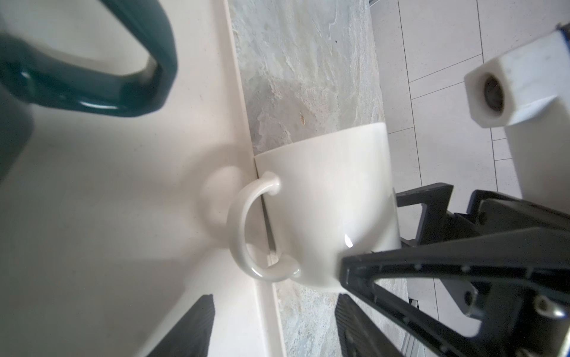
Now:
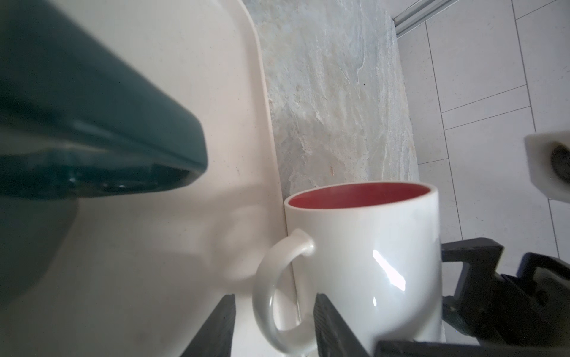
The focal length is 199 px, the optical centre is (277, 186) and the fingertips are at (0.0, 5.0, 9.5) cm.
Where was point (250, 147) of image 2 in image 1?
[214, 75]
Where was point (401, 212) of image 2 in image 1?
[356, 136]
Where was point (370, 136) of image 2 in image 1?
[341, 94]
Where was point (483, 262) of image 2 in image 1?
[437, 201]
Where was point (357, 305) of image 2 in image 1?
[321, 228]
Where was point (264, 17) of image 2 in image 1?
out of view
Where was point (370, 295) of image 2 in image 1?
[332, 218]
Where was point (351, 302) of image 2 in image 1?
[315, 226]
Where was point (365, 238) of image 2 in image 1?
[325, 163]
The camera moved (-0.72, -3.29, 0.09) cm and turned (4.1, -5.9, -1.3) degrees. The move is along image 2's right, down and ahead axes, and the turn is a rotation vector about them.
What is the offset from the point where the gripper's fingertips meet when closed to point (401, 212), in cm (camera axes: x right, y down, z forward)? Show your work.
Match in image 1: (356, 136)
Lens distortion: small, but non-square pixels can throw off triangulation
Depth by eye ~ 10.3 cm
Right of the camera ~ 6.5 cm
Down from the camera ~ 1.2 cm
From the fingertips = (right, down, depth) - fingertips = (6.5, 1.2, 10.3) - (0.0, 5.0, 9.5) = (6.5, -3.8, 0.8) cm
If I closed now, would that point be between the fingertips? no
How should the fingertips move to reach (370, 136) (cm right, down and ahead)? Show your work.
Match in image 1: (341, 94)
Lens distortion: small, but non-square pixels can throw off triangulation
Depth by eye ~ 27.0 cm
Right of the camera ~ 12.6 cm
Down from the camera ~ -6.4 cm
From the fingertips = (right, down, depth) - fingertips = (12.6, -6.4, 27.0) - (0.0, 5.0, 9.5) = (12.6, -11.4, 17.5) cm
If I closed now, would that point be between the fingertips? no
